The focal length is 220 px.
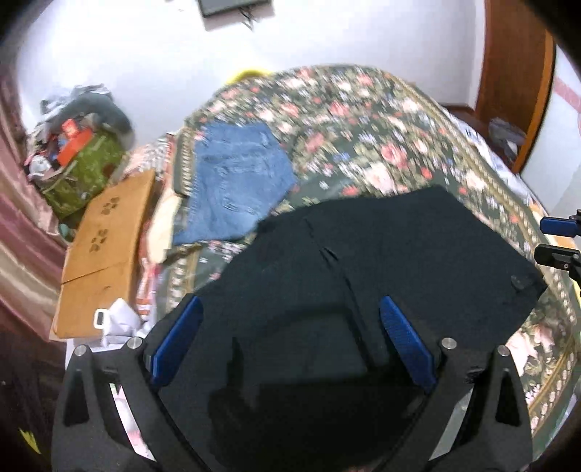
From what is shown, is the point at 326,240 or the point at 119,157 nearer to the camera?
the point at 326,240

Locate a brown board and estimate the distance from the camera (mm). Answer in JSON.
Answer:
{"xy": [105, 236], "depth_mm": 444}

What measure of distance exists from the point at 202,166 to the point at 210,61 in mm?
1094

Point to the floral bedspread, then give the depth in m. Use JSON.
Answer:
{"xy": [363, 127], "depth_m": 0.364}

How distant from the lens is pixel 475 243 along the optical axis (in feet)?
0.585

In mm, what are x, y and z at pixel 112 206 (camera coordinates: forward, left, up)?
(518, 548, 84)

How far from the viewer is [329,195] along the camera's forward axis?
0.290m

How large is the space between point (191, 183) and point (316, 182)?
0.289m

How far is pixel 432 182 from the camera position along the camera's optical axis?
0.337 meters

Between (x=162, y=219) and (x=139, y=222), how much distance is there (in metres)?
0.115

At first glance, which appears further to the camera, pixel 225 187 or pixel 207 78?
pixel 207 78

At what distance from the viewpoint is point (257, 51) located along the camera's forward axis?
3.330 ft

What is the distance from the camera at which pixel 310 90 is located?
1.927ft

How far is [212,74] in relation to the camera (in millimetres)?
1065

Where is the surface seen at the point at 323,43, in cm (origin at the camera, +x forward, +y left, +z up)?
(103.4, -20.8, 122.7)

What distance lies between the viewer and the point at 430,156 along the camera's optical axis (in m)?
0.367

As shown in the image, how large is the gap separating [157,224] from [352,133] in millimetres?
420

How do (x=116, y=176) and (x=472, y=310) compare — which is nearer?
(x=472, y=310)

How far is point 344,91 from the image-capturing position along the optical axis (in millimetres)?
536

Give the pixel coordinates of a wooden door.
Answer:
(516,73)
